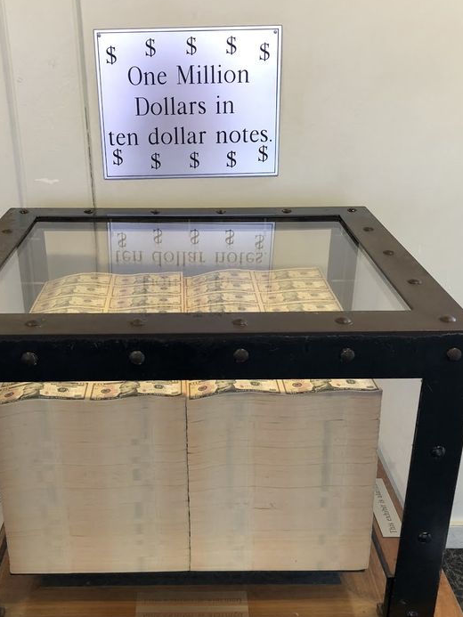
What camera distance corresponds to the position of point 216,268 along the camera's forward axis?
2.98 feet

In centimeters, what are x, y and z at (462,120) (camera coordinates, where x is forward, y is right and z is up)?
(114, 36, 29)

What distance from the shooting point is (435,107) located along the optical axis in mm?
1129

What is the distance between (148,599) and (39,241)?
19.5 inches

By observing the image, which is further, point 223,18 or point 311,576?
point 223,18

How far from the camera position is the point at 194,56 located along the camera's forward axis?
1070 millimetres

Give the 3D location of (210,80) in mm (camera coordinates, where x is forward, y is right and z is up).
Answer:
(1080, -32, 342)

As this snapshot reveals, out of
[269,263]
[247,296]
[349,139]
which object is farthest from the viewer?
[349,139]

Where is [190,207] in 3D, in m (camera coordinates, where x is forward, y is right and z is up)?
(1.14, -0.07, 0.16)

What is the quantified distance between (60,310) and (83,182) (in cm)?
47

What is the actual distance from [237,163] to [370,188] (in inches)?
8.7

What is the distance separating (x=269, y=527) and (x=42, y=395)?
0.28 metres

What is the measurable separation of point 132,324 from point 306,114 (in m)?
0.62

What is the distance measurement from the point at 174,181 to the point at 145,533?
588 millimetres

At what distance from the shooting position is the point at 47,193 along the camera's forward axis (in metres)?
1.14

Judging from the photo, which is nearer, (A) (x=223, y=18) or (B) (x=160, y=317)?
(B) (x=160, y=317)

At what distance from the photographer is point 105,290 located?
0.82 metres

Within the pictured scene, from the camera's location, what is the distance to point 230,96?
1.09m

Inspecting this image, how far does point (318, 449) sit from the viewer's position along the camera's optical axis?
2.38 feet

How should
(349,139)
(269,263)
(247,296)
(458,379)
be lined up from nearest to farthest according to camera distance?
(458,379), (247,296), (269,263), (349,139)

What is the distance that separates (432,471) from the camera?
2.22 feet

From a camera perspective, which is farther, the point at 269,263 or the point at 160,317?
the point at 269,263

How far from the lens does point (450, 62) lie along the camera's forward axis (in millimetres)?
1106
